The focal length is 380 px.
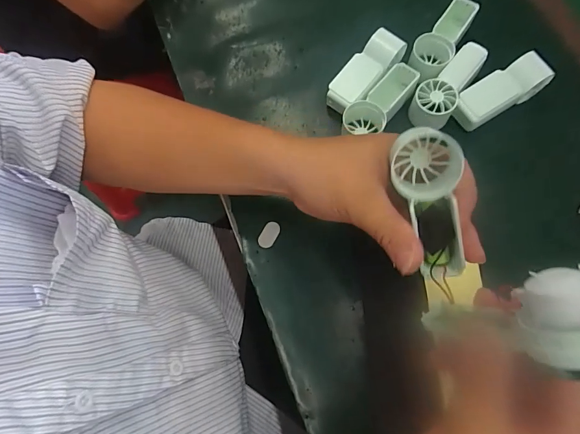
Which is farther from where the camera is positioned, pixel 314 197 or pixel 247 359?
pixel 247 359

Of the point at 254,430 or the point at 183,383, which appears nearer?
the point at 183,383

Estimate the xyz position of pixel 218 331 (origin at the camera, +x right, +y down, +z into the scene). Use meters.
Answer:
(-0.067, 0.108, 0.355)

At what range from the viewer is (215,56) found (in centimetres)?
41.7

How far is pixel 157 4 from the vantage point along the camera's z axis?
45.2cm

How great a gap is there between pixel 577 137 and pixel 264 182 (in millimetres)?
302

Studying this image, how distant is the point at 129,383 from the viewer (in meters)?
0.243

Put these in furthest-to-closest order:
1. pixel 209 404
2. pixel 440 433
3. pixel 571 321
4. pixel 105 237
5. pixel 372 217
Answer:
pixel 209 404
pixel 105 237
pixel 372 217
pixel 440 433
pixel 571 321

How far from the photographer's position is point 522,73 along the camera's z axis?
0.358 meters

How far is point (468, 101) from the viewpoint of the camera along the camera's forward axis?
36.4cm

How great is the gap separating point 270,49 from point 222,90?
0.234ft

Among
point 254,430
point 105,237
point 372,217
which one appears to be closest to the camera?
point 372,217

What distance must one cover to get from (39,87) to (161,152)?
0.095 meters

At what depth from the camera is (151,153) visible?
295 millimetres

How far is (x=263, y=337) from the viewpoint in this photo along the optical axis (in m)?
0.453

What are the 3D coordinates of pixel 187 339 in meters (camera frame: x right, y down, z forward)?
(-0.086, 0.103, 0.318)

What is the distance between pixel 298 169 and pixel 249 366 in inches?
11.05

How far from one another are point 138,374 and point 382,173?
0.210 metres

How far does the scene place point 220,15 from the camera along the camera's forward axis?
44.8cm

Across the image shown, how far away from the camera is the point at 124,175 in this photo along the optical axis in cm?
30.1

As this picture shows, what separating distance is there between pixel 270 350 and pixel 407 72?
1.113ft

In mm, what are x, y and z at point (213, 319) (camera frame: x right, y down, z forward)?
(-73, 98, 359)

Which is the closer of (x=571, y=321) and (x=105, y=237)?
(x=571, y=321)
